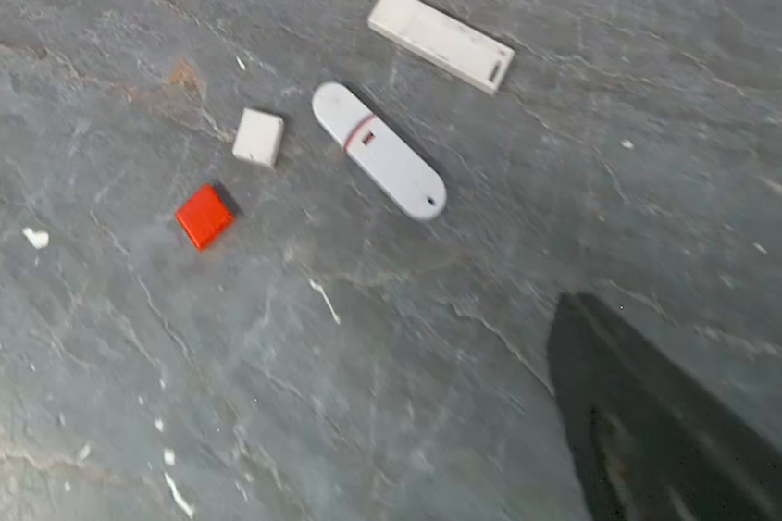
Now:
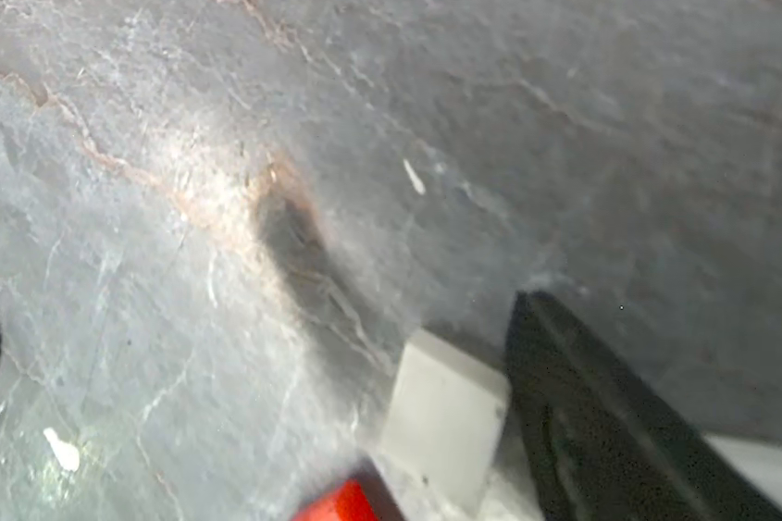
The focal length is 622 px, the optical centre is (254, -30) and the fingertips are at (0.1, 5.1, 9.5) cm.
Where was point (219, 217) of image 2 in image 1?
[150, 95]
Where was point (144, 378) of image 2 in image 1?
[98, 180]
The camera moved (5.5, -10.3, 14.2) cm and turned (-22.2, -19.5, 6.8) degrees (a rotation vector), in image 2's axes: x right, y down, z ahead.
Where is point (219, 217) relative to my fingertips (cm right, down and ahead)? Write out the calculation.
In image 1: (150, 95)
Lens distortion: small
Corrected for the turn = (150, 95) rotated by (22.2, 19.5, -6.8) degrees = (367, -152)
Shift in y = -152 - 217 = -369 px
Pixels from centre = -152 - (-30) = -122 px
Depth = (focal length * move down - pixels from centre * move ahead) / shift = (622 * (-10.3) - (-122) * 14.2) / (-369) = (-6406.6 - (-1732.4)) / (-369) = -4674.2 / (-369) = 12.7 cm
Right of the camera ≈ -0.7 cm
Down from the camera ≈ 4.7 cm
From the fingertips = (right, down, depth) - fingertips = (-0.7, 4.7, 12.7) - (0.1, 5.1, 9.5) = (-0.8, -0.4, 3.2) cm
Would the fingertips close on that exact spot? no
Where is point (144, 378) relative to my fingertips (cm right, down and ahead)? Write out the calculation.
In image 1: (98, 180)
Lens distortion: small
Corrected for the turn = (98, 180) rotated by (22.2, 19.5, -6.8) degrees = (328, -69)
Shift in y = -69 - 378 = -447 px
Pixels from centre = -69 - (-30) = -39 px
Depth = (focal length * move down - pixels from centre * move ahead) / shift = (622 * (-10.3) - (-39) * 14.2) / (-447) = (-6406.6 - (-553.8)) / (-447) = -5852.8 / (-447) = 13.1 cm
Right of the camera ≈ -2.3 cm
Down from the camera ≈ 8.0 cm
From the fingertips = (right, down, depth) - fingertips = (-2.3, 8.0, 13.1) - (0.1, 5.1, 9.5) = (-2.4, 2.9, 3.6) cm
Would the fingertips close on that exact spot? no
